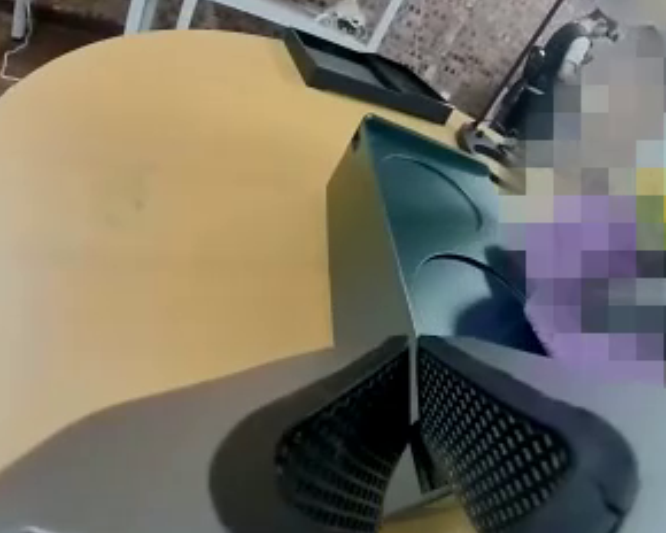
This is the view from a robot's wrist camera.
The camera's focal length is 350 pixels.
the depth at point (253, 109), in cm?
The camera is 36.8 cm from point (253, 109).
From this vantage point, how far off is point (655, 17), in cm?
Somewhere near 28.4 cm.
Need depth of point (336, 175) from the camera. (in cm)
Estimated at 28.4 cm.
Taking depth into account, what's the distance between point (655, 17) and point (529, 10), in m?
About 2.725 m apart.
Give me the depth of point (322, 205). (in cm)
Around 29.7 cm.
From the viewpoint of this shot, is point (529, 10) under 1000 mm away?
Nope
